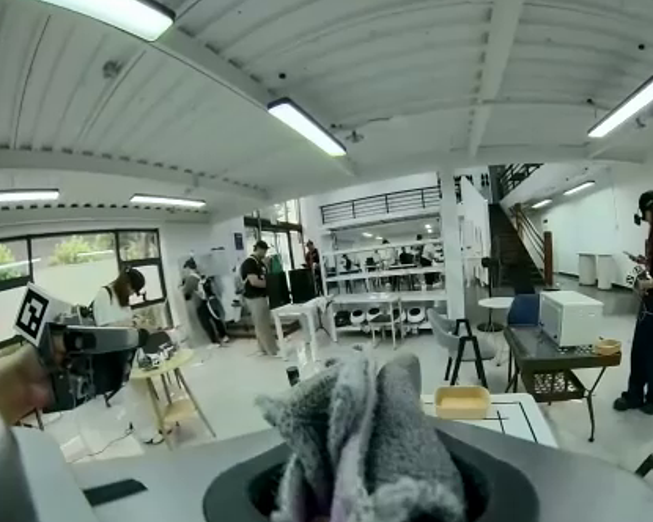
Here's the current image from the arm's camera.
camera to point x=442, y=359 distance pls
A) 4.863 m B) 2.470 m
B) 2.470 m
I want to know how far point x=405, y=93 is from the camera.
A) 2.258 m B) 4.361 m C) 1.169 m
A) 2.258 m
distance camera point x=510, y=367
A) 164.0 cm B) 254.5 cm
A) 164.0 cm
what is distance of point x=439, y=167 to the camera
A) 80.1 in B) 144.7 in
B) 144.7 in
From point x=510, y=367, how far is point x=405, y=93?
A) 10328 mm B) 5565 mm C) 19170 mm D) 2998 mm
D) 2998 mm
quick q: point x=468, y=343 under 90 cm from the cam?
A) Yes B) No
B) No
